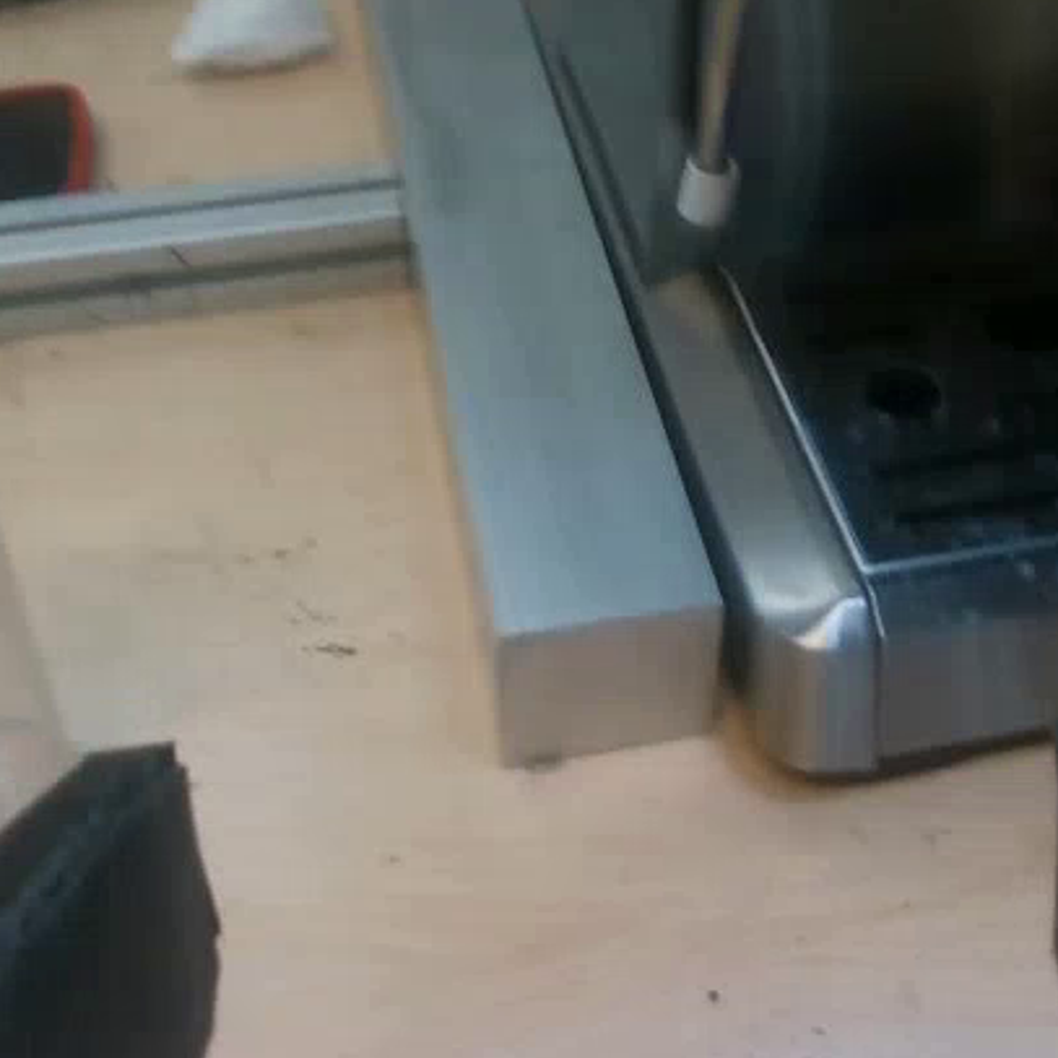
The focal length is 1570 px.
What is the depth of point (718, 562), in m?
0.36
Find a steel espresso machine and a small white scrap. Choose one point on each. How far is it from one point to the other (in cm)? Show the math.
Steel espresso machine: pixel (981, 131), depth ≈ 41.3 cm
Small white scrap: pixel (258, 19), depth ≈ 56.7 cm
Difference in the image plane ≈ 23.2 cm
Depth difference = 56.7 − 41.3 = 15.4 cm
Straight-line distance = √(difference in the image plane² + depth difference²) = √(23.2² + 15.4²) = 27.8 cm
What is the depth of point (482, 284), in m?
0.42
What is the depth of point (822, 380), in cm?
38.6
